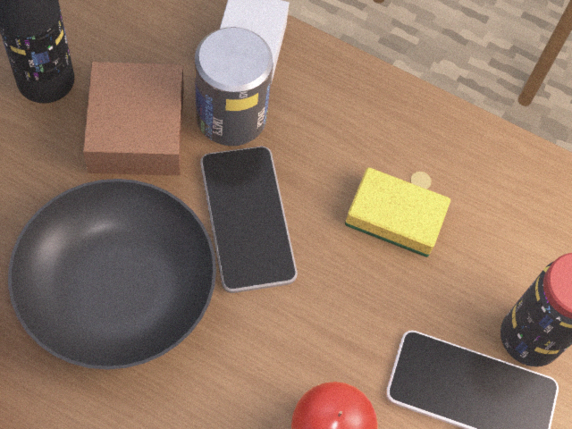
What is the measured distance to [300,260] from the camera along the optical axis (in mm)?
955

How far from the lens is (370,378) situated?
0.908 metres

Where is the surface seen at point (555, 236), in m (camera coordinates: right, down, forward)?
(0.273, 0.022, 0.987)

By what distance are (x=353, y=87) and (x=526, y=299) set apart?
318 mm

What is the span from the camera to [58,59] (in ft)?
3.147

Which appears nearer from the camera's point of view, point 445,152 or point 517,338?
point 517,338

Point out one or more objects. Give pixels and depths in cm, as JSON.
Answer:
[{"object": "coin", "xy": [421, 180], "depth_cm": 100.1}, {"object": "phone", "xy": [468, 386], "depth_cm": 90.3}]

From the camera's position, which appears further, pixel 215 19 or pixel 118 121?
pixel 215 19

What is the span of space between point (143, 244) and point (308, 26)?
0.317 m

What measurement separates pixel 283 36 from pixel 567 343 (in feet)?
1.475

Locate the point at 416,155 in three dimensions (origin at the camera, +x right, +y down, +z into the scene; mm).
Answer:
(136, -62, 1016)

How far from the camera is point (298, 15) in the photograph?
204.7 cm

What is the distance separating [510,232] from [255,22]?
34.2cm

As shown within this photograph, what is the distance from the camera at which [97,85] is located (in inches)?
38.22

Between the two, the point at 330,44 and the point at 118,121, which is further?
the point at 330,44

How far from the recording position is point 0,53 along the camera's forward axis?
3.388 ft

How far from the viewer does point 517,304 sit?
35.06 inches

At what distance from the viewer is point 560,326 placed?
2.699ft
